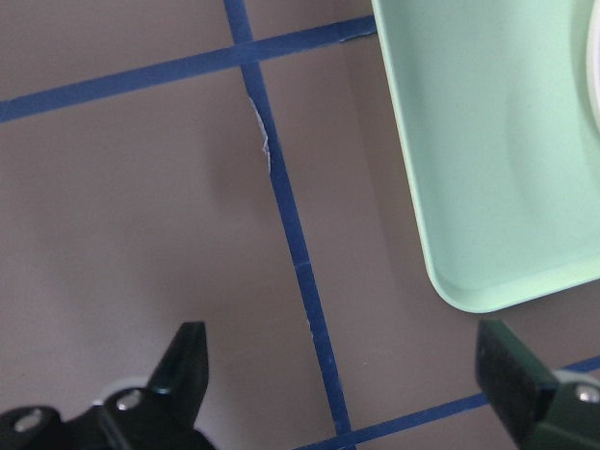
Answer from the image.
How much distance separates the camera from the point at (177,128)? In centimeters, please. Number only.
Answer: 23.6
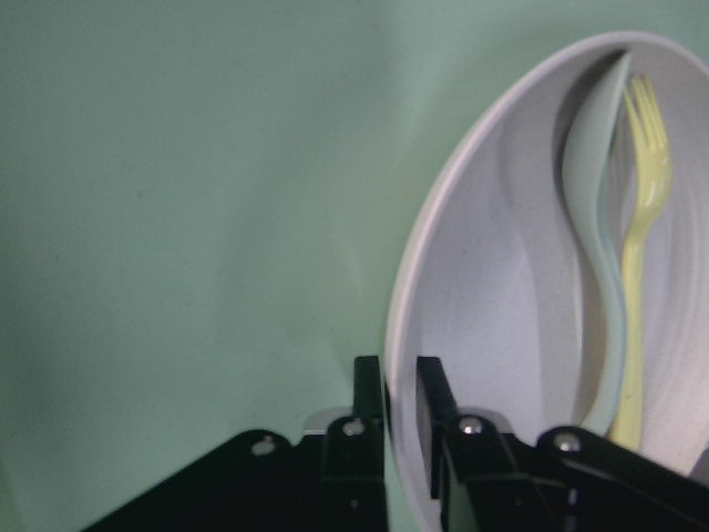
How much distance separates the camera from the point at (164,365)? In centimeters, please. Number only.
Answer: 14.0
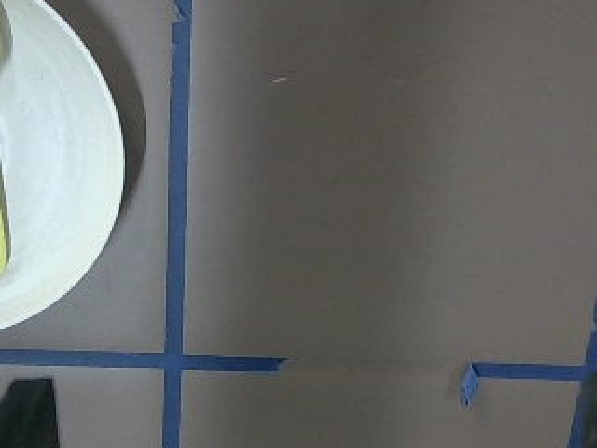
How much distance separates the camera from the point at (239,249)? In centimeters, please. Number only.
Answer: 47.6
